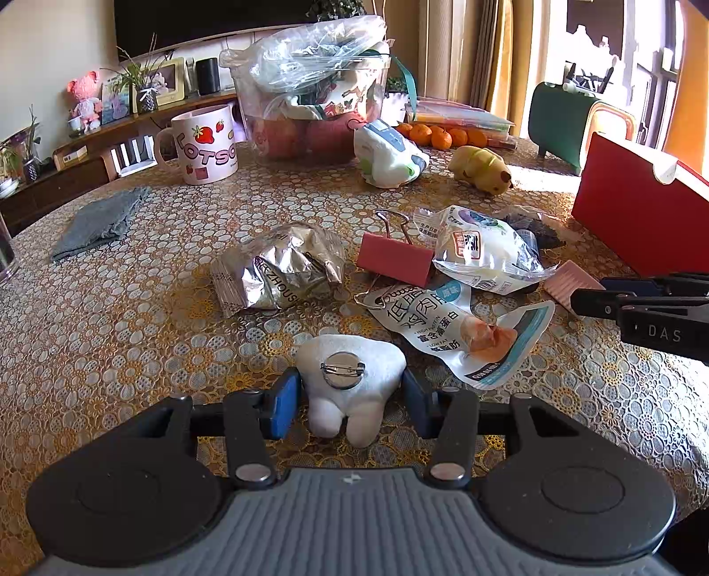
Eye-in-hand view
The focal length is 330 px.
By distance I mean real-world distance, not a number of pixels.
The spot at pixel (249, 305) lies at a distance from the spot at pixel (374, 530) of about 15cm.
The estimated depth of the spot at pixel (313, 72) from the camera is 35cm.
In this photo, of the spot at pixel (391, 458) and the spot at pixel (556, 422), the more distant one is the spot at pixel (391, 458).
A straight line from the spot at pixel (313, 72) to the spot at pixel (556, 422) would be 43cm long.
